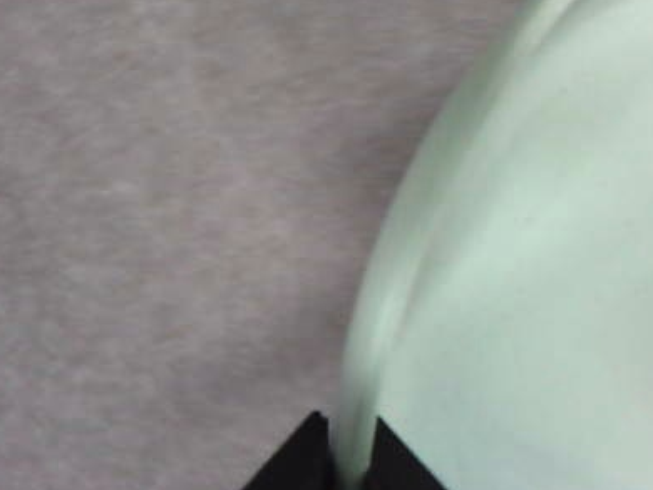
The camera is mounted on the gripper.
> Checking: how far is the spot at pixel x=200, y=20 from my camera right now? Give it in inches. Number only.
9.0
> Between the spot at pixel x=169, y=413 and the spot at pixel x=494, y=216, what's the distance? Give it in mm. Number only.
140
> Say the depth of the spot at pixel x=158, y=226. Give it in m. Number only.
0.230
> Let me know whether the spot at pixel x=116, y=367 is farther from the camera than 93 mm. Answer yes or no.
yes
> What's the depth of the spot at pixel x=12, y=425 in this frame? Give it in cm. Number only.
22.8
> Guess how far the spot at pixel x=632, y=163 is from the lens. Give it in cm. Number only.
14.8
